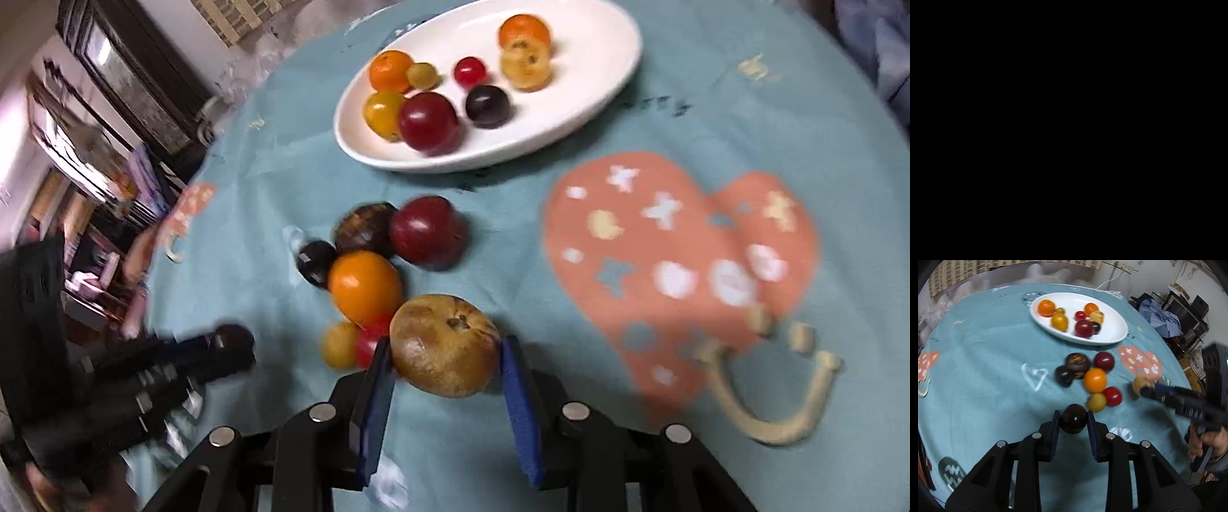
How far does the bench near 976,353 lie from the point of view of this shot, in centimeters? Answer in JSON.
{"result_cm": 17.1}
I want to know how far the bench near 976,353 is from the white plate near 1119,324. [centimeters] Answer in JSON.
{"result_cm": 35.9}
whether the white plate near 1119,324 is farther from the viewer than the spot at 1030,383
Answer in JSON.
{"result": true}
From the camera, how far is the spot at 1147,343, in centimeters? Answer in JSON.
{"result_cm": 30.0}
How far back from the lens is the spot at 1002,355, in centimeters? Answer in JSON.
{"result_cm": 18.4}
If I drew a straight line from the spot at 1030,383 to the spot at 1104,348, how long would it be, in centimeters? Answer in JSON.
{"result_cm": 17.4}
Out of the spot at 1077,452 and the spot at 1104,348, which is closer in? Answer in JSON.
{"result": "spot at 1077,452"}
